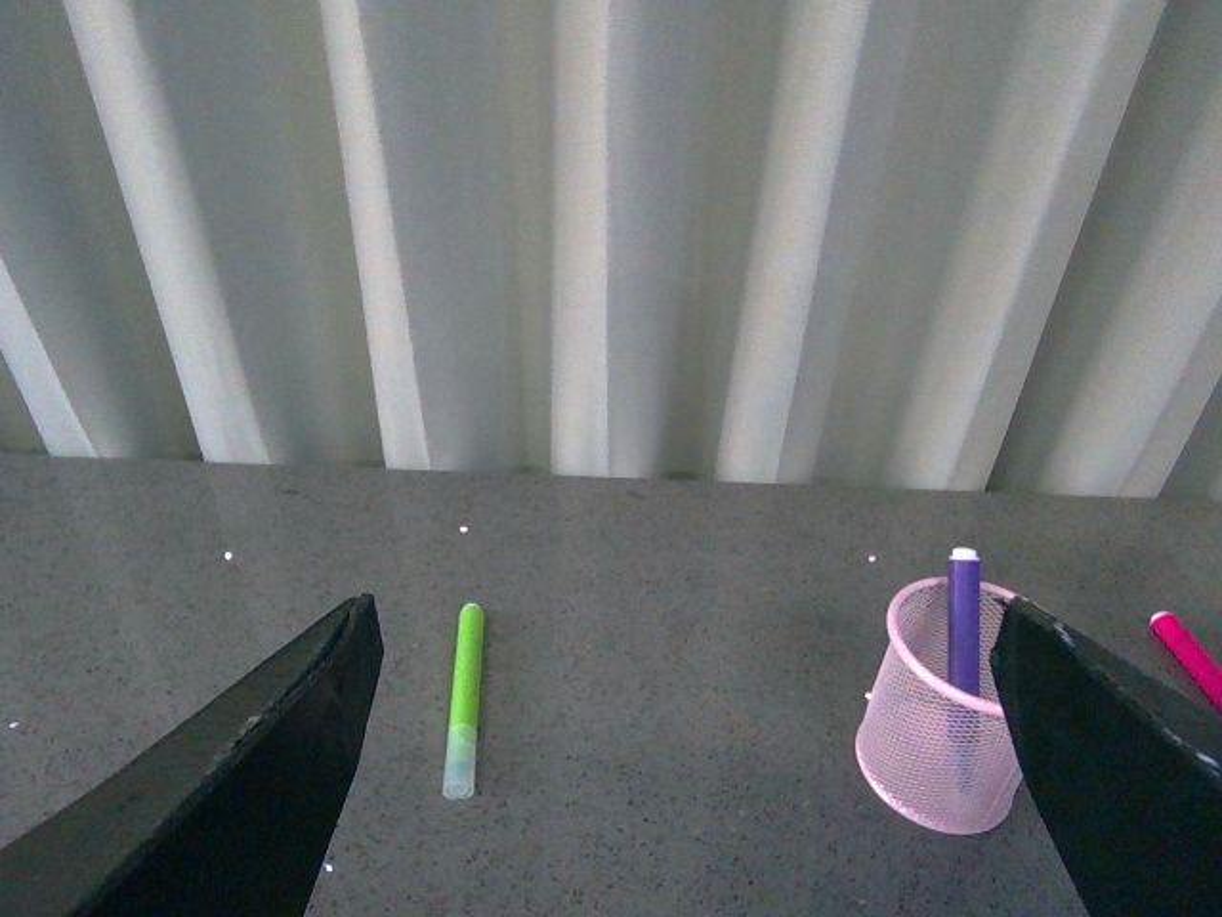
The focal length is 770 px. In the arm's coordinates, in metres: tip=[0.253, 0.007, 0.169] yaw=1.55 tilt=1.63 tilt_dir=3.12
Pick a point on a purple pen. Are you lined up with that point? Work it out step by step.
Purple pen: at (965, 562)
Where the gripper would land if lowered vertically: below the picture
Gap right in the picture ≈ 0.173 m
Gap up in the picture ≈ 0.239 m
Picture right, in the arm's axes = (cos(yaw), sin(yaw)) = (cos(1.55), sin(1.55)) = (0.021, 1.000)
Picture up, in the arm's axes = (-sin(yaw), cos(yaw)) = (-1.000, 0.021)
Move = gap right · picture right + gap up · picture up = 0.173 · (0.021, 1.000) + 0.239 · (-1.000, 0.021) = (-0.235, 0.178) m
New position = tip + move = (0.253, 0.007) + (-0.235, 0.178) = (0.018, 0.185) m
Distance to move = √((-0.235)² + 0.178²) = 0.295 m
Lined up (within 0.02 m)? 0.295 ≥ 0.02, so no
